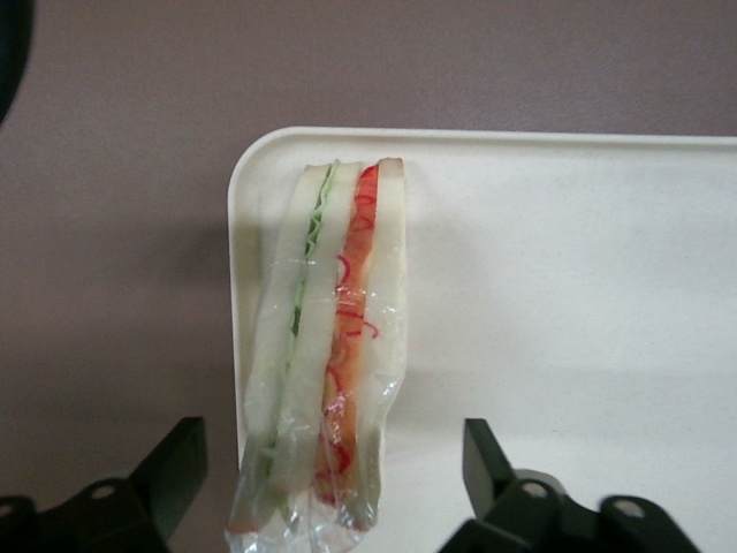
Operator: From where this photo was taken, how far away is the spot at (241,136)? (Unit: meters) Digits only.
Robot: 0.214
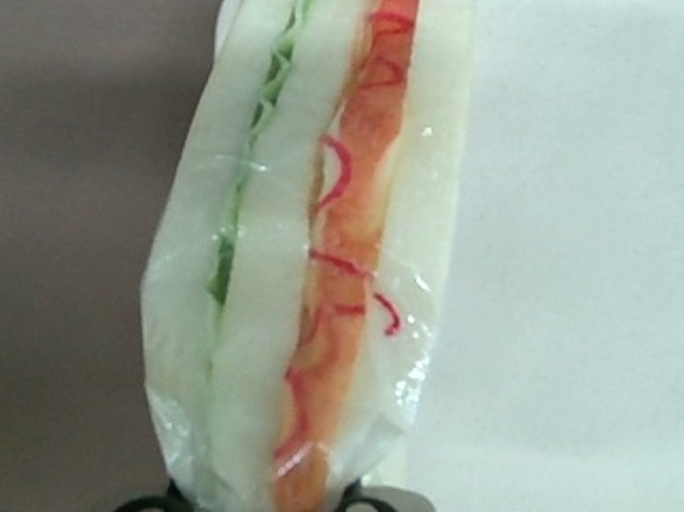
Operator: From where this photo was taken, how far away is the spot at (96,440)? (Unit: meters) Digits only.
Robot: 0.324
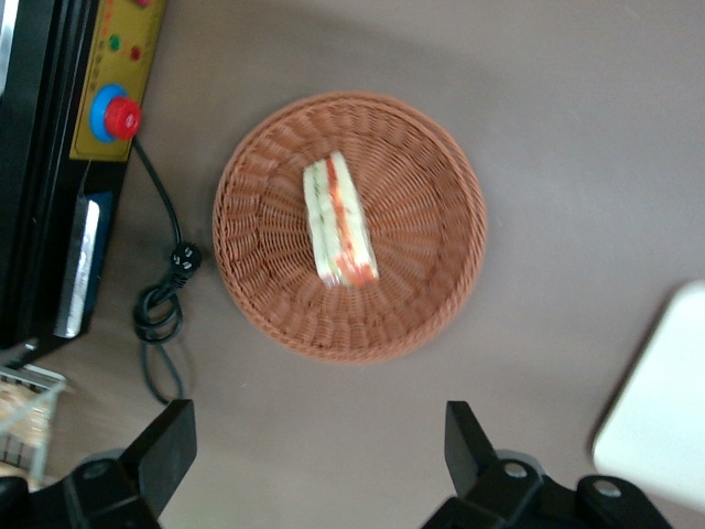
Operator: From where this photo was taken, how far away is the spot at (590,74)? (Unit: meters) Digits only.
Robot: 0.465
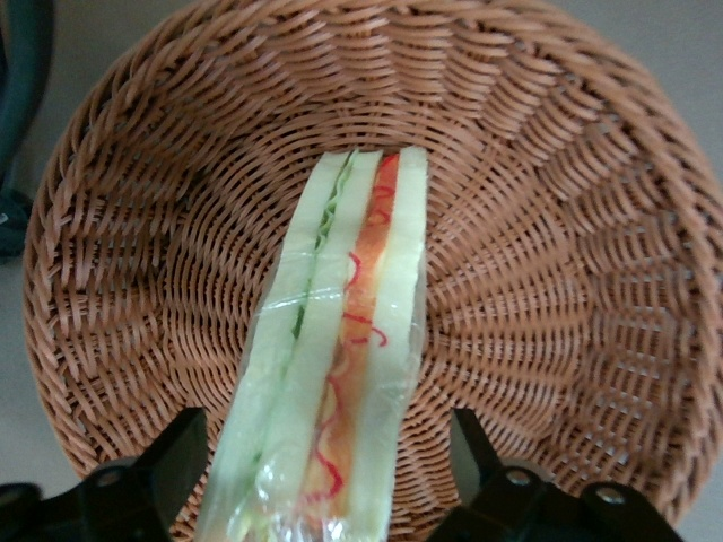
Operator: From where this photo was taken, how far away is the spot at (234,197)? (Unit: meters) Digits only.
Robot: 0.214
